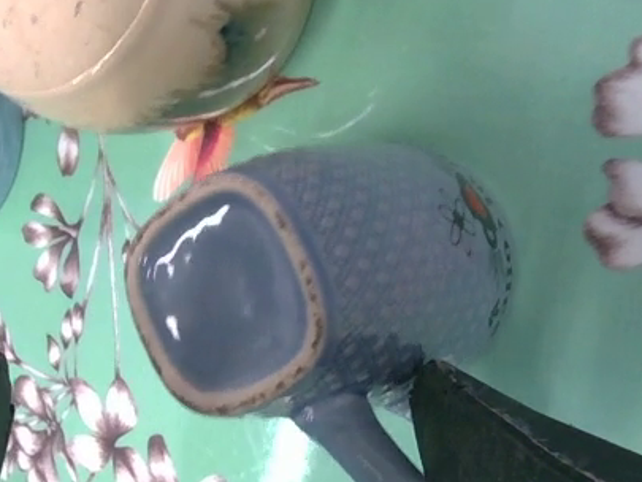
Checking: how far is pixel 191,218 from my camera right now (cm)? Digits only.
12.6
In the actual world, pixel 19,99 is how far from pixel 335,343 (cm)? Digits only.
11.5
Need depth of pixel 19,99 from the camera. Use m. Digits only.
0.178
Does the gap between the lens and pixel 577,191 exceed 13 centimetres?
Yep.
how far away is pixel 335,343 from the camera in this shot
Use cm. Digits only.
12.2
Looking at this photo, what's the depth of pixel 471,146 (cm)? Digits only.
19.3
